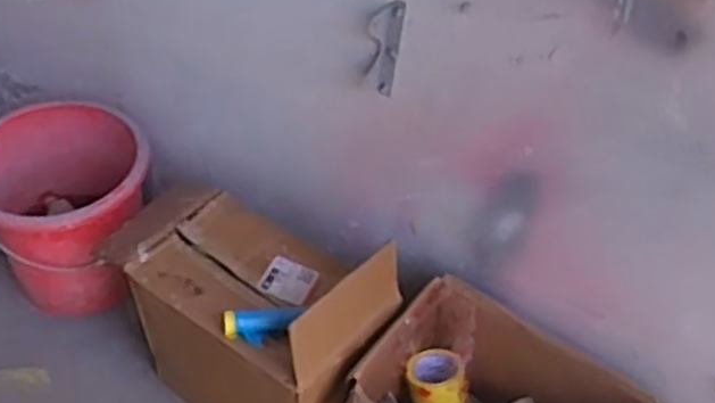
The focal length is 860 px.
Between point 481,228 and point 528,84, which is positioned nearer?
point 528,84

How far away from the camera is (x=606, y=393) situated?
1.39m

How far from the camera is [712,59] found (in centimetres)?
110.7

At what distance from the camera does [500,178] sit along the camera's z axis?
54.89 inches

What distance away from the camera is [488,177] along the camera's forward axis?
1.41 m

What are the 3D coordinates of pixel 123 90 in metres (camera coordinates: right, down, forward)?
(-0.518, -0.244, 1.860)

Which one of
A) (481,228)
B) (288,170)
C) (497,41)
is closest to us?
(497,41)

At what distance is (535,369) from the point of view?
148.6cm

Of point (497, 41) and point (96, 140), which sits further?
point (96, 140)

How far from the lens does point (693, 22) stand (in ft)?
3.59

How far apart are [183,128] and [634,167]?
3.144 ft

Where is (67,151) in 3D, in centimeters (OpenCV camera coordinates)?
(-64.0, -10.9, 184.5)

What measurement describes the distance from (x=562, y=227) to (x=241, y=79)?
26.37 inches

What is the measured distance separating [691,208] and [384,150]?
0.50 m

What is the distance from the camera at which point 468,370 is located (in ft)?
4.94

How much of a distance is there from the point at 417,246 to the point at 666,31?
0.60 metres

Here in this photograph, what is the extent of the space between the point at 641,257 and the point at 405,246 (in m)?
0.43

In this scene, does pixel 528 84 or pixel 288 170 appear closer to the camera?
pixel 528 84

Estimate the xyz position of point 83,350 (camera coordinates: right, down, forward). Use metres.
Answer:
(-0.587, 0.317, 1.778)

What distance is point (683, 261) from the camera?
50.30 inches

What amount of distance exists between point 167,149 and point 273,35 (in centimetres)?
45.4

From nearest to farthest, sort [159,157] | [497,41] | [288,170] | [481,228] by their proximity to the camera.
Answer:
1. [497,41]
2. [481,228]
3. [288,170]
4. [159,157]

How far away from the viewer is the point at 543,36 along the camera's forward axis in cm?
122.3
